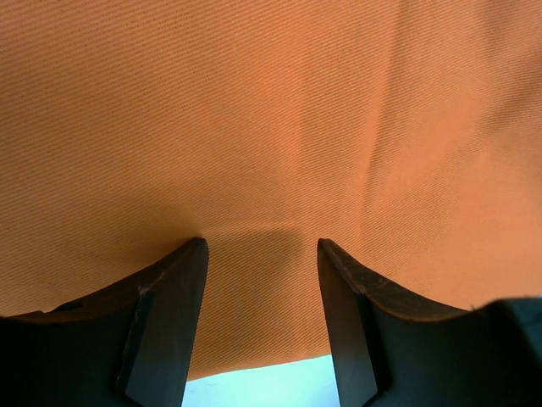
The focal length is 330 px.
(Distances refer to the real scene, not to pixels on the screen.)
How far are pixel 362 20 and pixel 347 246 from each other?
0.105m

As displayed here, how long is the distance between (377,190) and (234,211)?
7.4 centimetres

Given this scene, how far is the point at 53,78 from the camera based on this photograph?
0.101 metres

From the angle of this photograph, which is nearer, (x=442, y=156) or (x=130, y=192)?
(x=130, y=192)

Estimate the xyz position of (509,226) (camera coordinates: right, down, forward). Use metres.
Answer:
(0.155, 0.012, 0.215)

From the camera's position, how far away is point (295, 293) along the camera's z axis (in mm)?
173

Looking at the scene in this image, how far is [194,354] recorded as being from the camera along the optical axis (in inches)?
6.44

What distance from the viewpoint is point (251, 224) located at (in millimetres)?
150

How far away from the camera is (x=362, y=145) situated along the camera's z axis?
0.501 feet

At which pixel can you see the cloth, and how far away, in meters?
(255, 127), 0.132 meters

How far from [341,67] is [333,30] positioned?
0.046 feet

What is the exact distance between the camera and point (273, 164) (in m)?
0.141

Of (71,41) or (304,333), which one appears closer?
(71,41)

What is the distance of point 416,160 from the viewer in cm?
16.8

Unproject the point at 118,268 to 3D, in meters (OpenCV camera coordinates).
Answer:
(-0.064, 0.025, 0.135)

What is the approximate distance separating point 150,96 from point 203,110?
1.9cm

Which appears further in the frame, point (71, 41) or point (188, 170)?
point (188, 170)

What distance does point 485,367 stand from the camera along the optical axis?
0.123ft
